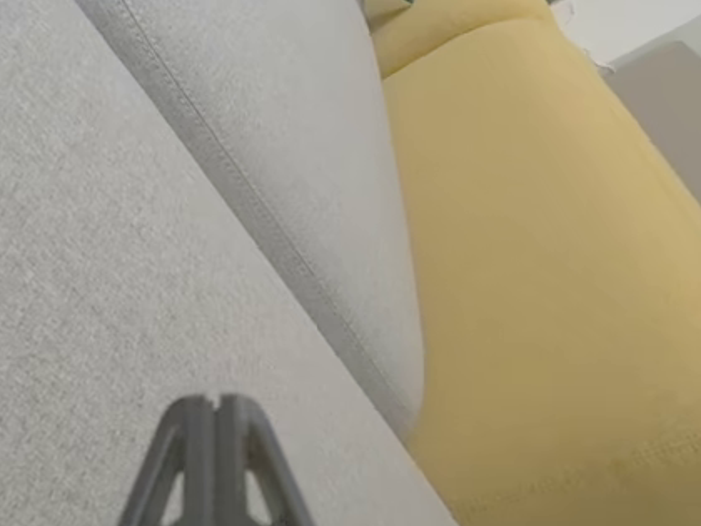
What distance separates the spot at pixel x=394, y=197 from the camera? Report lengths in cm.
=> 108.6 centimeters
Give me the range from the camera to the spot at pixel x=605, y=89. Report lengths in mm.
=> 1397 millimeters
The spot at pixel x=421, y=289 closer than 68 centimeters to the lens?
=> No
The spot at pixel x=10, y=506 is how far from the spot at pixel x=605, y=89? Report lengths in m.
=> 1.337 meters
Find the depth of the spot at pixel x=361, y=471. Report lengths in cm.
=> 43.1 centimeters
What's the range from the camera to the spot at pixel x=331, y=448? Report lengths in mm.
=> 402 millimeters
